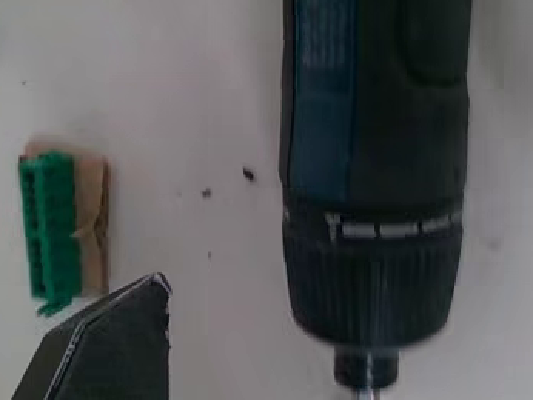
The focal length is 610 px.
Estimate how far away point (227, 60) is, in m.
0.164
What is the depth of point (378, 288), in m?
0.125
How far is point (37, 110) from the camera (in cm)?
19.3
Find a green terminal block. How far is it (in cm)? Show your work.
Pixel: (48, 182)
Edge pixels: (45, 154), (60, 309)
Apparent size = sqrt((60 - 45)^2 + (309 - 154)^2) = 156 px
Actual size: about 5.1 cm
Distance from the camera = focal length * actual size / apparent size = 610 * 5.1 / 156 = 19.9 cm
